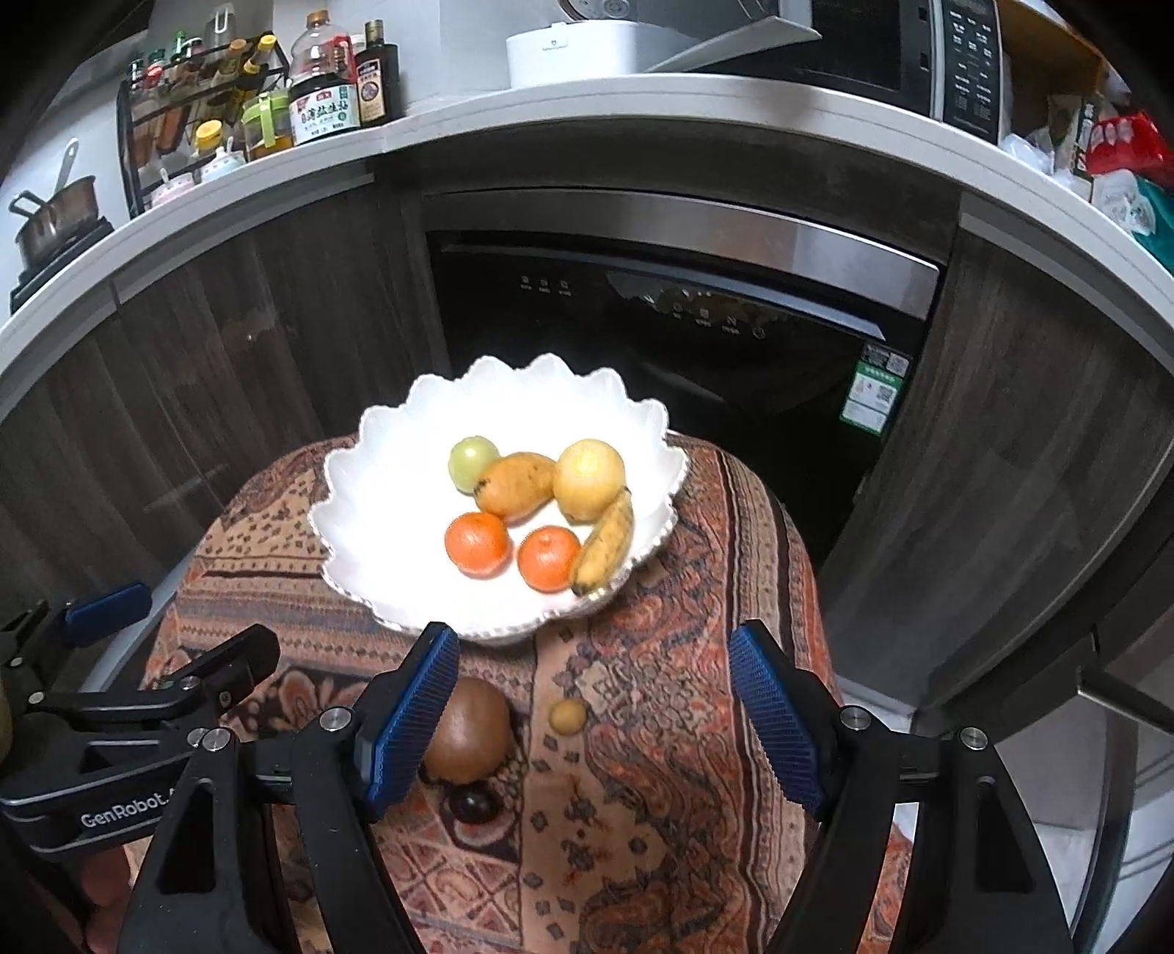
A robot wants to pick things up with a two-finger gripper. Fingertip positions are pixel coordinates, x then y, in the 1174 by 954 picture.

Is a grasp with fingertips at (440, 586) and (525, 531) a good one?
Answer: Yes

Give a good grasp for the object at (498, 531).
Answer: [[443, 560], [522, 548]]

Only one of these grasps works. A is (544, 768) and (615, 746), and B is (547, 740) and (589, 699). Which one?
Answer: B

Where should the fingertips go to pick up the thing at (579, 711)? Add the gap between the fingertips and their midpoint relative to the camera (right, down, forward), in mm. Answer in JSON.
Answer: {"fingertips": [[533, 728], [603, 710]], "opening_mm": 44, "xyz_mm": [-15, 130, 253]}

